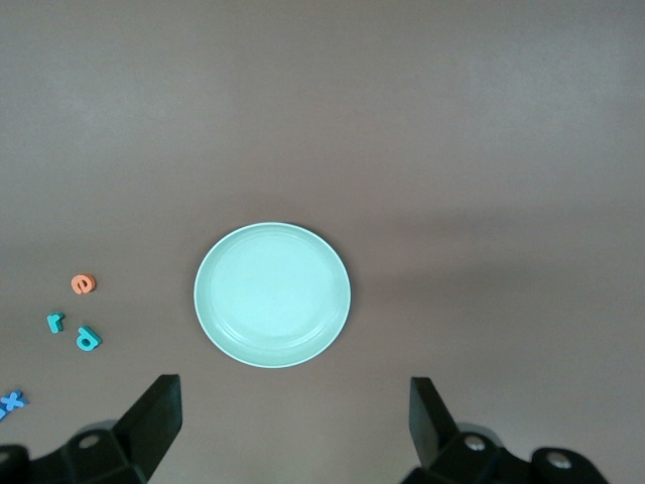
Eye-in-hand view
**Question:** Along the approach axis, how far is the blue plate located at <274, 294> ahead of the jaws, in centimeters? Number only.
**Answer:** 35.3

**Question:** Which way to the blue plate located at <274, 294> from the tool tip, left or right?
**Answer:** left

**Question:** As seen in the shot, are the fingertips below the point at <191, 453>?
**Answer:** no

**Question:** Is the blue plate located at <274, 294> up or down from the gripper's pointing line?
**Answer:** down

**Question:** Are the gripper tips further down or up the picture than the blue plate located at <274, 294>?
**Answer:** down

